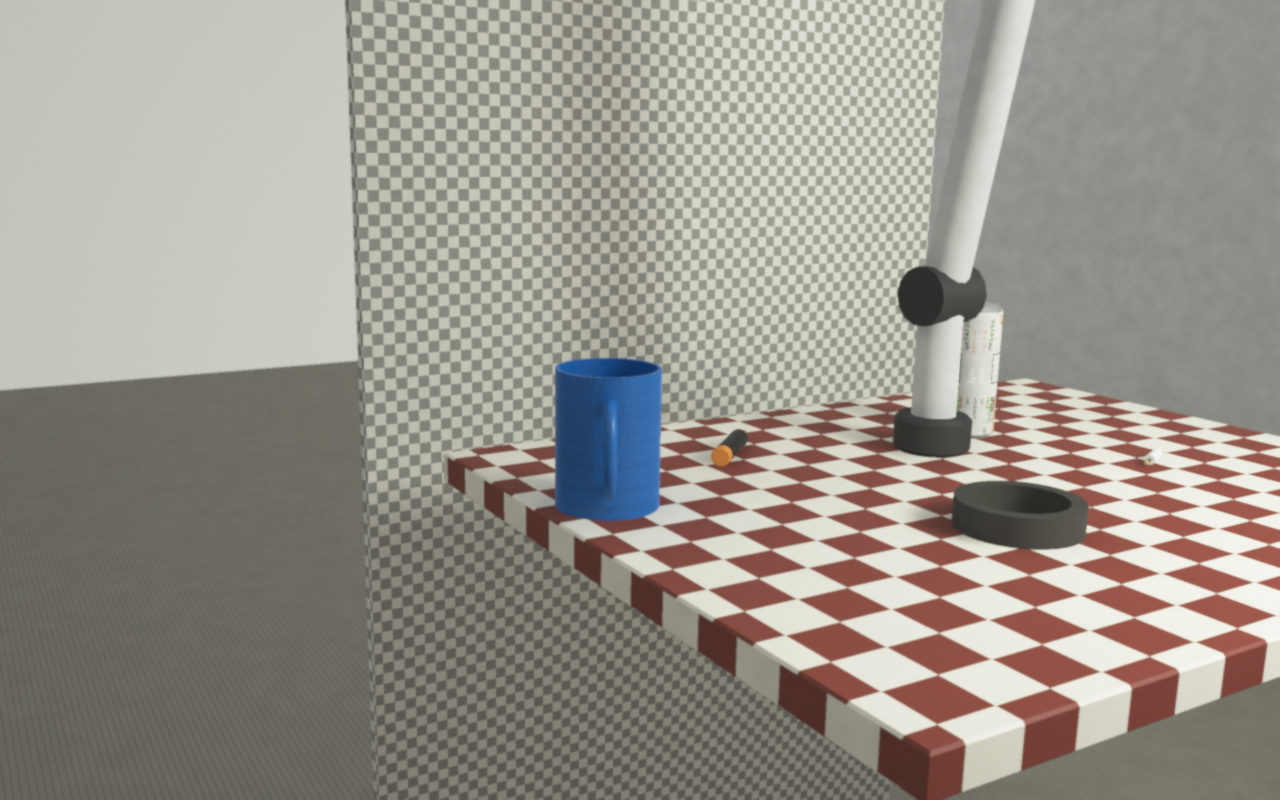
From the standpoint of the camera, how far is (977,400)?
3.914ft

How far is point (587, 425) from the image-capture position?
36.11 inches

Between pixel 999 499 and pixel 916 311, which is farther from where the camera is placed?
pixel 916 311

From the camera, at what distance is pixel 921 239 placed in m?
1.65

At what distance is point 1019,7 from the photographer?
1017 millimetres

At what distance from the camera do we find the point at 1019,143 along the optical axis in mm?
4843

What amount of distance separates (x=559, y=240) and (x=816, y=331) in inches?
15.98

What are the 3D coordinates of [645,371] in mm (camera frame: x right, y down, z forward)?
(5, -23, 975)

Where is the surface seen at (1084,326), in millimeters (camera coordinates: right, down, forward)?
(1761, -291, 4715)

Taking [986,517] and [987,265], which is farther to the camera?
[987,265]

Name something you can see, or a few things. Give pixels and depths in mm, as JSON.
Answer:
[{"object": "mug", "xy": [607, 438], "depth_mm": 881}]

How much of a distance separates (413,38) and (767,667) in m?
0.81

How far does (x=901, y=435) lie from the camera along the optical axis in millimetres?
1144

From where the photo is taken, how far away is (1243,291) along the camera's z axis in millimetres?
4213

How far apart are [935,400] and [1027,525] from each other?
270 mm

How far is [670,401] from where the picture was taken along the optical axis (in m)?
1.49

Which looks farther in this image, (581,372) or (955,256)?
(955,256)

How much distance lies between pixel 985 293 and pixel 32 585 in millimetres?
2380
